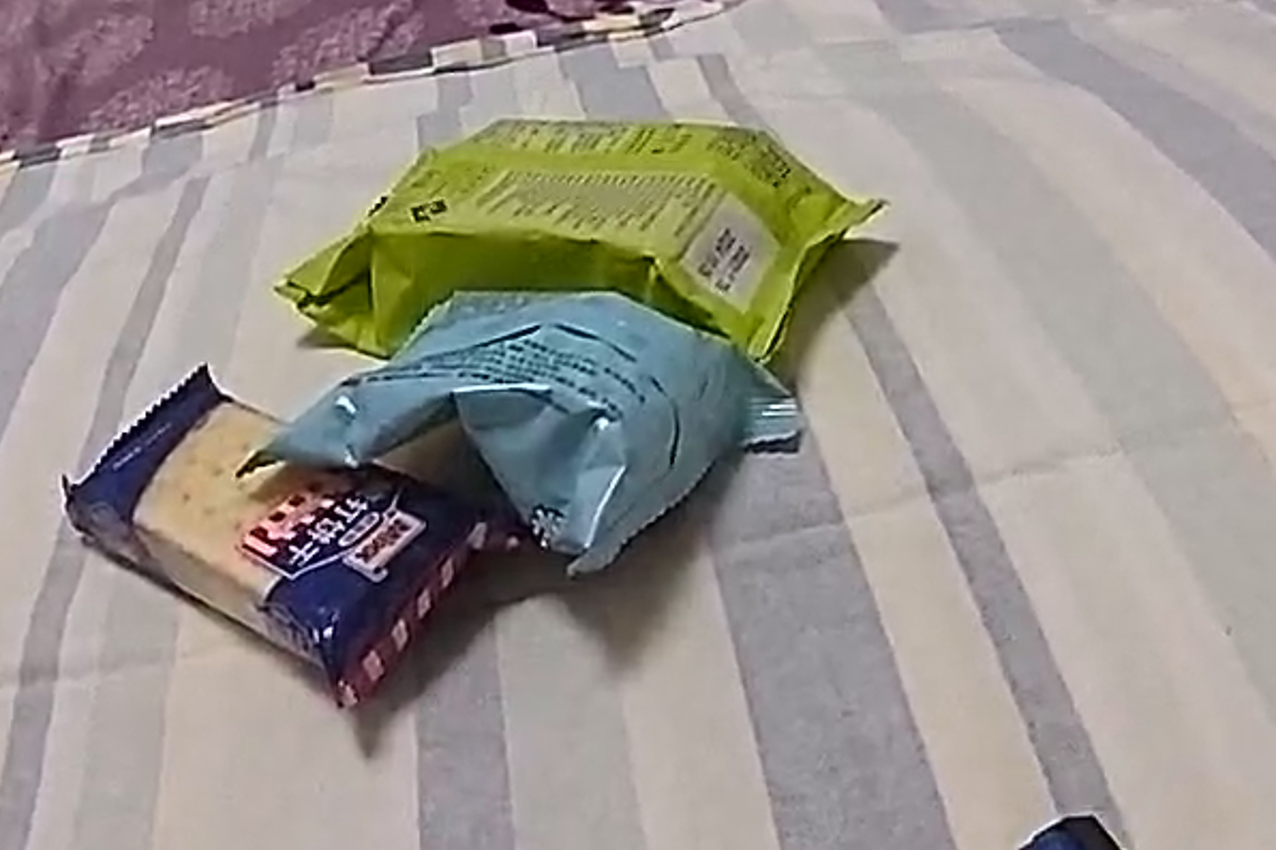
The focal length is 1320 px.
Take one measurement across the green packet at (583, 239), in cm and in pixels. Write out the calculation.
Real span ≈ 12.9 cm
Endpoints: (346, 236), (830, 244)
Apparent span = √((830 − 346)² + (244 − 236)²) = 484 px
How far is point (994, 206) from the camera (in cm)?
35.1
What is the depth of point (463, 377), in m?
0.259
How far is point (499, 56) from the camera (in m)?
0.681
